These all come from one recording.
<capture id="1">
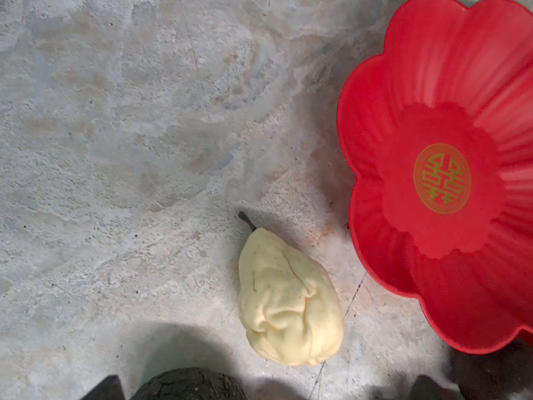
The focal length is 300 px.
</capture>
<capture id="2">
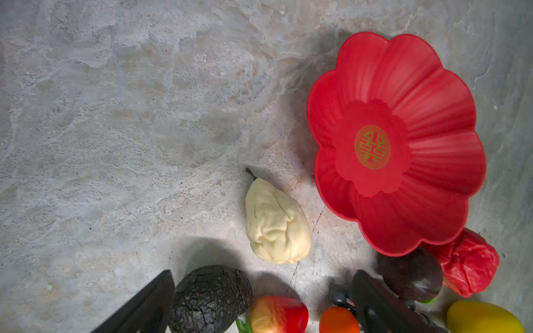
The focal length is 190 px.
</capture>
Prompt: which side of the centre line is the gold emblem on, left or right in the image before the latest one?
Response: right

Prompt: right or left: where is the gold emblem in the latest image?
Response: right

